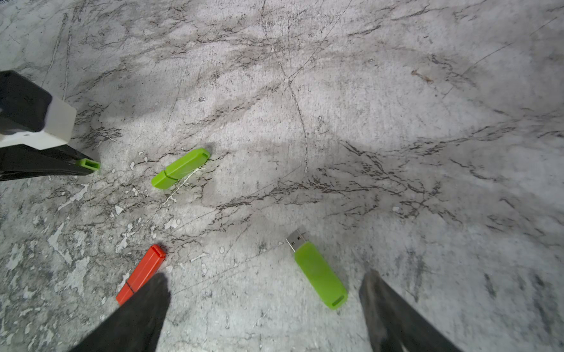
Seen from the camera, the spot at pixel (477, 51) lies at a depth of 20 cm.
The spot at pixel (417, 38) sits 21 cm from the camera.
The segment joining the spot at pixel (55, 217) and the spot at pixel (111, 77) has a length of 19 cm.
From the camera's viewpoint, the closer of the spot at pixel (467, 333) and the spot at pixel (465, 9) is the spot at pixel (467, 333).
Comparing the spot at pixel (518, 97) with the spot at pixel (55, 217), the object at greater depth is the spot at pixel (55, 217).
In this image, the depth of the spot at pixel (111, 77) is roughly 29 cm.
